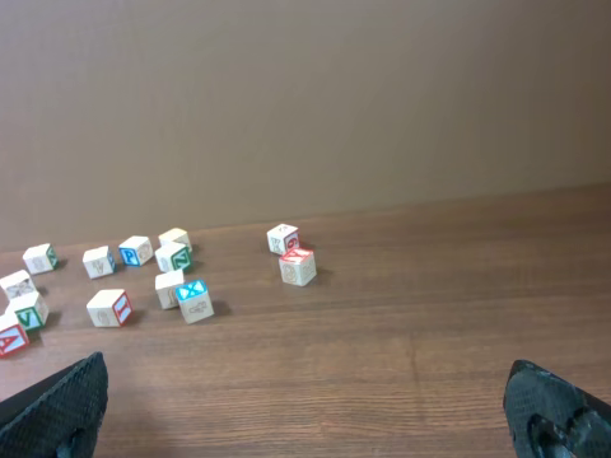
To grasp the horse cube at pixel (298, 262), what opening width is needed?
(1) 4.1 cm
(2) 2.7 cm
1

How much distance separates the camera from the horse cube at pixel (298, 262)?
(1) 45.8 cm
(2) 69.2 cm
1

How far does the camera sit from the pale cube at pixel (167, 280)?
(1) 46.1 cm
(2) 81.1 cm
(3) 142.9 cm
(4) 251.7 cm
1

